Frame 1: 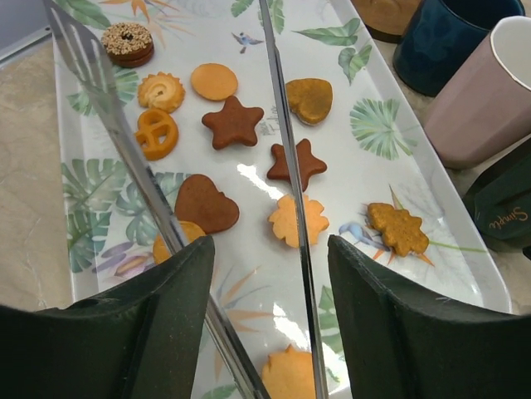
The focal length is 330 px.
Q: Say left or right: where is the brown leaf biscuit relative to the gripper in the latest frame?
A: right
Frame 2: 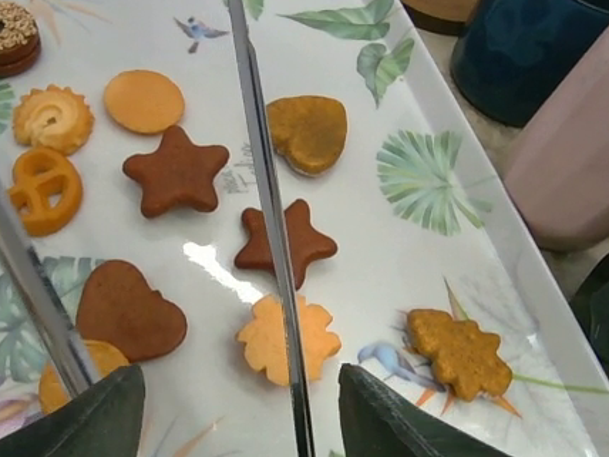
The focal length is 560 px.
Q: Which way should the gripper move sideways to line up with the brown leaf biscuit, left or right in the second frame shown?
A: right
